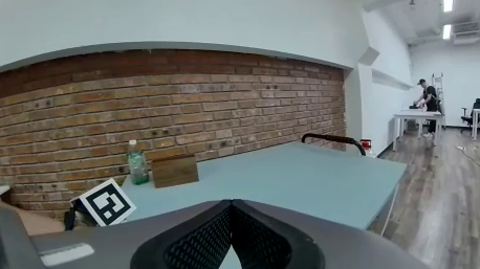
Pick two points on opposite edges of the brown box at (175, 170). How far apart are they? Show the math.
Real size ≈ 18.6 cm
Endpoints: (152, 174), (197, 167)
Size in the image = √((197 - 152)² + (174 - 167)²) = 46 px
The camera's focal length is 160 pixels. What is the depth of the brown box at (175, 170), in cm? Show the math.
Distance = focal length × real size / size in the image = 160 × 18.6 / 46 = 64.7 cm
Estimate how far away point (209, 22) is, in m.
0.75
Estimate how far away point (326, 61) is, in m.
1.17
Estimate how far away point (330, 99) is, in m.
1.40
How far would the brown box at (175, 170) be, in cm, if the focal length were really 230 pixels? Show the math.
Distance = focal length × real size / size in the image = 230 × 18.6 / 46 = 93.0 cm
